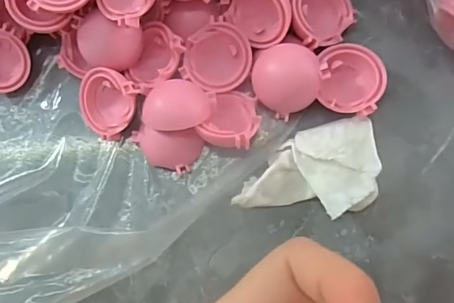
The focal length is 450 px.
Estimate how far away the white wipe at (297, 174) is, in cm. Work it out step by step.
Endpoints: (231, 203), (380, 159)
Actual size ≈ 6.6 cm
Apparent size = sqrt((380 - 231)^2 + (203 - 159)^2) = 155 px
Distance from the camera = focal length * actual size / apparent size = 450 * 6.6 / 155 = 19.2 cm
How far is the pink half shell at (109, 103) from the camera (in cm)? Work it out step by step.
Endpoints: (109, 68), (109, 140)
Actual size ≈ 3.2 cm
Apparent size = 140 - 68 = 72 px
Distance from the camera = focal length * actual size / apparent size = 450 * 3.2 / 72 = 20.0 cm
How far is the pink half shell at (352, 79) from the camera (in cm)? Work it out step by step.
Endpoints: (350, 43), (350, 113)
Actual size ≈ 3.0 cm
Apparent size = 113 - 43 = 70 px
Distance from the camera = focal length * actual size / apparent size = 450 * 3.0 / 70 = 19.3 cm
